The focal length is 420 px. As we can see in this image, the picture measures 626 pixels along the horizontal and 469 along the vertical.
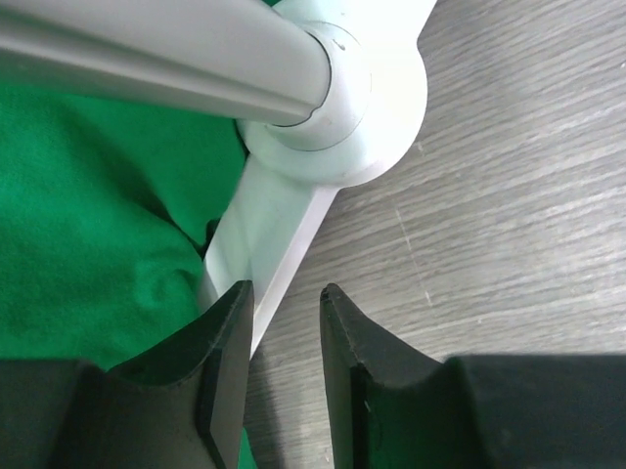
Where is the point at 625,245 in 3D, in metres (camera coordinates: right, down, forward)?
(0.105, 0.004, 0.145)

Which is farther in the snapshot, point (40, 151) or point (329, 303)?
point (40, 151)

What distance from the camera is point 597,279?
14.9 centimetres

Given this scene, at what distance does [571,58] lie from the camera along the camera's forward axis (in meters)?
0.137

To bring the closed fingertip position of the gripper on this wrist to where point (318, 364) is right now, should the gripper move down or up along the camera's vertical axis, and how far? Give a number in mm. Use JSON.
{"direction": "down", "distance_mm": 36}

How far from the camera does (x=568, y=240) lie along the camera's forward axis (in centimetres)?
14.9

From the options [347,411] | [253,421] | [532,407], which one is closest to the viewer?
[532,407]

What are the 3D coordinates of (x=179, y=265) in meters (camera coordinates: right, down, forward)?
(-0.054, 0.013, 0.170)

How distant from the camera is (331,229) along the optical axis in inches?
6.51

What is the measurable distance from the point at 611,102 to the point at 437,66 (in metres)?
0.055

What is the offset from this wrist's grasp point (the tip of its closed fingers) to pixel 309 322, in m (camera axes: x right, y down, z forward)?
(0.008, 0.017, 0.027)

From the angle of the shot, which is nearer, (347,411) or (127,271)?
(347,411)

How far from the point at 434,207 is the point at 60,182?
0.446 ft

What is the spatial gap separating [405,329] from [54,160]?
145 millimetres

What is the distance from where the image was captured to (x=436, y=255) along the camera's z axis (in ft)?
0.522

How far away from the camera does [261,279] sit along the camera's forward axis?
0.499 ft

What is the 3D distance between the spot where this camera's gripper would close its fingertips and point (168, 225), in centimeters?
5.6

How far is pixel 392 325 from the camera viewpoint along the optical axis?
0.168 meters

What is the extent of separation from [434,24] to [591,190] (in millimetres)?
76

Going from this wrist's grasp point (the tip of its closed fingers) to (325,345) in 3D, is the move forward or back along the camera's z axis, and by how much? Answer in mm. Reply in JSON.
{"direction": "back", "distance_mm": 29}

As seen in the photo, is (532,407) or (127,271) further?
(127,271)

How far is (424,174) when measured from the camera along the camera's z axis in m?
0.154

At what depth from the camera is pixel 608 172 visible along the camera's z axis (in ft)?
0.466

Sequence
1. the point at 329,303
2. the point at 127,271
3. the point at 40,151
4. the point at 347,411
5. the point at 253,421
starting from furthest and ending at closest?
the point at 253,421
the point at 127,271
the point at 40,151
the point at 329,303
the point at 347,411

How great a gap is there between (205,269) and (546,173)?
0.128m

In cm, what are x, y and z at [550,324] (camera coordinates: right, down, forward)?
(8.6, 3.3, 15.6)

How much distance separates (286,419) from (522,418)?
0.569 ft
